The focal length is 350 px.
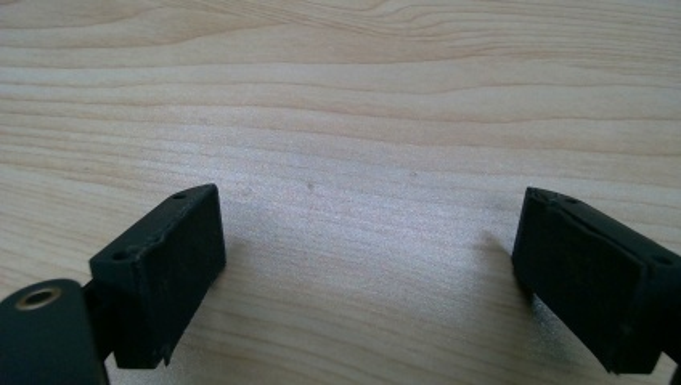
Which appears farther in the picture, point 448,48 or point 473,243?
point 448,48

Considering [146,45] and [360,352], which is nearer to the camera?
[360,352]

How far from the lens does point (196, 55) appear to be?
0.447ft

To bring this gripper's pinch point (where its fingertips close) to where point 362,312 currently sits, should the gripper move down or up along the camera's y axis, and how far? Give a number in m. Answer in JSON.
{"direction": "down", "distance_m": 0.026}

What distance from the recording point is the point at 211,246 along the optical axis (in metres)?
0.083

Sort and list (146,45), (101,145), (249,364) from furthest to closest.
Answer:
(146,45) > (101,145) > (249,364)

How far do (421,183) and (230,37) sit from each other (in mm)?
97

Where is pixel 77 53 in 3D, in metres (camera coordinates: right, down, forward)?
(-0.103, -0.055, 0.136)

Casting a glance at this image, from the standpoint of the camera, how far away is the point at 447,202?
0.357ft

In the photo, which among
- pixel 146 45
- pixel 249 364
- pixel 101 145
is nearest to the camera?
pixel 249 364

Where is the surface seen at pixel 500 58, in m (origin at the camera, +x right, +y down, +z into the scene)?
(0.063, -0.053, 0.137)

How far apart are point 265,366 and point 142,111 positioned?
0.096m

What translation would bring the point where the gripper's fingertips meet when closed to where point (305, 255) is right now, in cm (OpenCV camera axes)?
(-1.9, 1.2, -1.2)

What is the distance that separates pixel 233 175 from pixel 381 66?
7.0 centimetres

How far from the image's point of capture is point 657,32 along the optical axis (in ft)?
0.475

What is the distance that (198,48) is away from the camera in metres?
0.138

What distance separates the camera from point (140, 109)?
124 millimetres

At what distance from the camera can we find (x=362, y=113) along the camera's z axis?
124 mm

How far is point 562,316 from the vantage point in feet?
0.243

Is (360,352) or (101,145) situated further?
(101,145)

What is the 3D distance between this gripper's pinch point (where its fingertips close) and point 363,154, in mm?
19

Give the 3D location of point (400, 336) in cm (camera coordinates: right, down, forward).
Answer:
(1.6, 3.8, 9.1)

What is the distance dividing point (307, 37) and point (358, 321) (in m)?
0.110

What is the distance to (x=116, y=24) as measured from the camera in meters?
0.144

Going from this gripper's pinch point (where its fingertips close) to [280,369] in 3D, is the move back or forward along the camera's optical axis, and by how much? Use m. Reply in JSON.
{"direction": "back", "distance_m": 0.025}

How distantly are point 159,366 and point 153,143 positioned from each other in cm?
7.0

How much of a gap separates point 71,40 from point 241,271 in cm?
12.3
